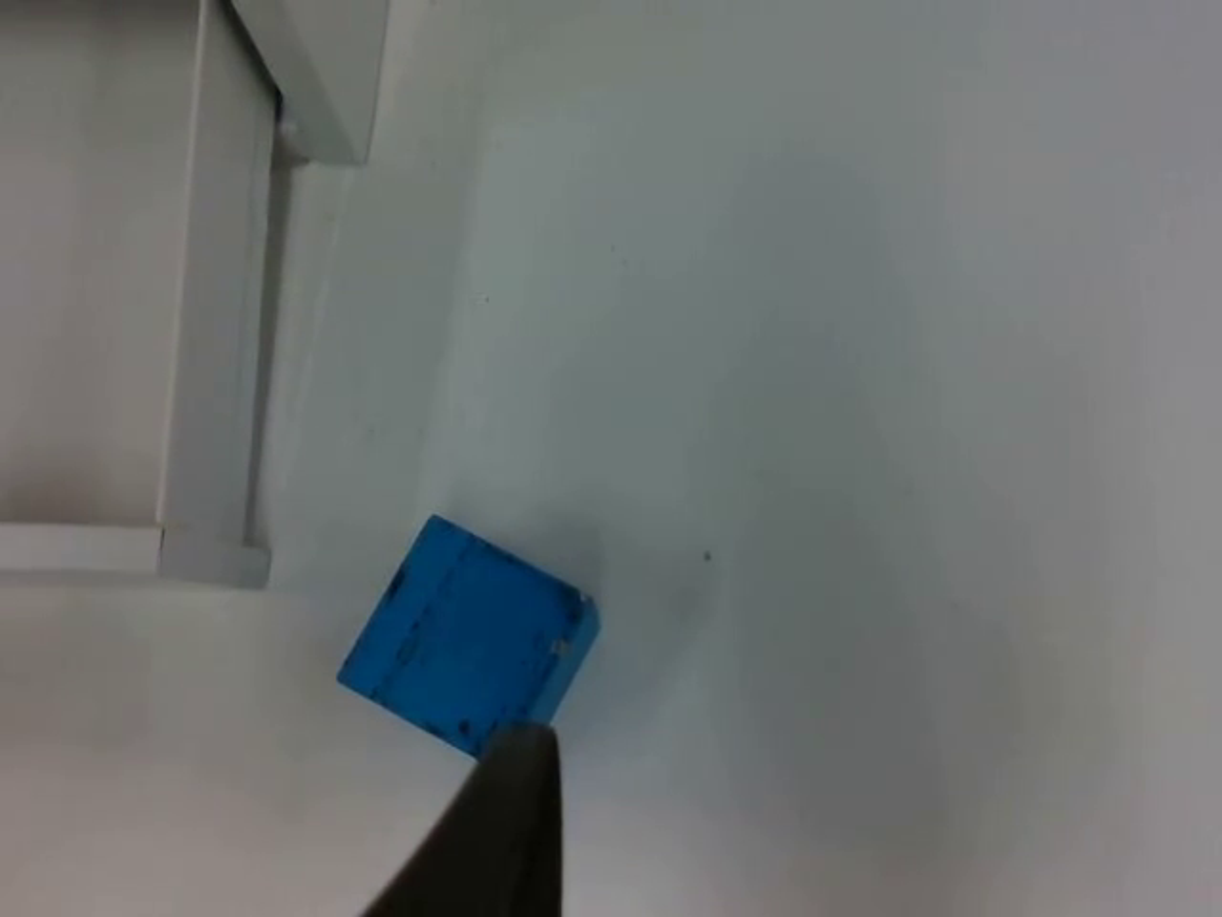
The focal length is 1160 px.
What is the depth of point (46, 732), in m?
0.34
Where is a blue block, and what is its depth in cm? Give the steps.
Position in the image: (472, 644)
Edge pixels: (427, 729), (518, 561)
Size in pixels = √((518 - 427)² + (729 - 561)²) = 191 px
Actual size ≈ 4.7 cm
Distance from the camera = focal length × actual size / size in pixels = 1160 × 4.7 / 191 = 28.5 cm
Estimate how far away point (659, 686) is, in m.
0.34
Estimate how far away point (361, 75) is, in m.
0.38
